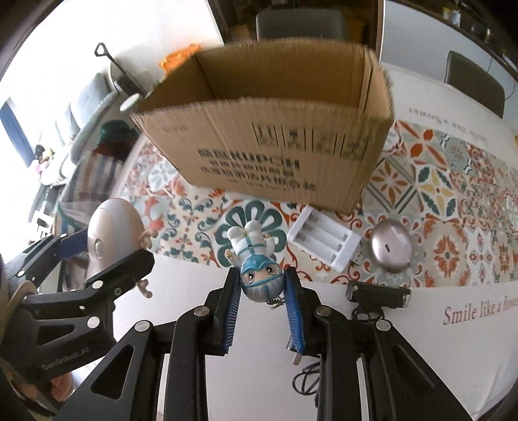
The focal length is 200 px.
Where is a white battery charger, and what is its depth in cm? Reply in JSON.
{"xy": [324, 240], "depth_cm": 21.5}
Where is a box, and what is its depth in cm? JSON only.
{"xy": [269, 152], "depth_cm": 15.6}
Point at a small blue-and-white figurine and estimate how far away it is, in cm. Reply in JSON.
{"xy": [256, 262], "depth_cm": 10.7}
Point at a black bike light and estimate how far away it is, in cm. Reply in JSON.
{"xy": [377, 296], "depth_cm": 16.4}
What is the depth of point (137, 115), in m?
0.144
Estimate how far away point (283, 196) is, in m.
0.230
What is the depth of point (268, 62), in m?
0.190
